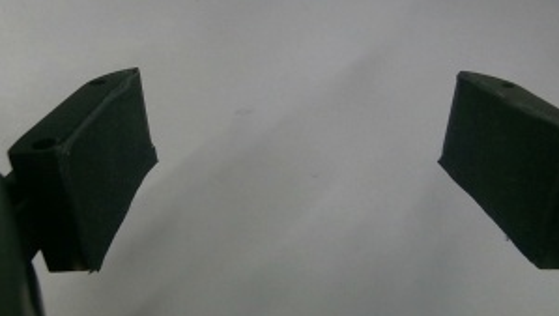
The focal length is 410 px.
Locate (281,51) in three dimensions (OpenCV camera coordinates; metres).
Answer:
(0.001, -0.038, 0.142)

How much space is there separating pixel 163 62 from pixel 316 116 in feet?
0.183

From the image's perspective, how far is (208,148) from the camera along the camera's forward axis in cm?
13.2

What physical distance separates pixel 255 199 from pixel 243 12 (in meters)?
0.068

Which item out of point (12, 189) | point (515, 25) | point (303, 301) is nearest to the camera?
point (12, 189)

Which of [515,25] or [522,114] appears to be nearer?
[522,114]

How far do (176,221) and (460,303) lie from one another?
9.1cm

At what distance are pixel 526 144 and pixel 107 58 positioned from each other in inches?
4.93

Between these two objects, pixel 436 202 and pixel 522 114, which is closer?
pixel 522 114

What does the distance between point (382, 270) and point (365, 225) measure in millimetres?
14

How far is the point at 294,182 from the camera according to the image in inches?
5.20

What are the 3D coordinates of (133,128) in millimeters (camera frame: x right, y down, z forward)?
(-33, -7, 92)

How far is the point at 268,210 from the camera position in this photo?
129 millimetres

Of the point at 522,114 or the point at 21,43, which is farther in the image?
the point at 21,43

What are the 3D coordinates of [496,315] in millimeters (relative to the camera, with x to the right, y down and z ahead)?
(67, 48, 128)

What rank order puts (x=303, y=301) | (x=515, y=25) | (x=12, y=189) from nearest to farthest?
(x=12, y=189), (x=303, y=301), (x=515, y=25)

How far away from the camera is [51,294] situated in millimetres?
118

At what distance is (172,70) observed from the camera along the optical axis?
13.7 cm

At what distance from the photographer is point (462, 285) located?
0.424 ft

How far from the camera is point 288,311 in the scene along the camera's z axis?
123 millimetres

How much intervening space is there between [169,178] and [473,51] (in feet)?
0.388

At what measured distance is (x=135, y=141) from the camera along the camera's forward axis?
9.3 cm

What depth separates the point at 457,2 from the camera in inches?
6.03
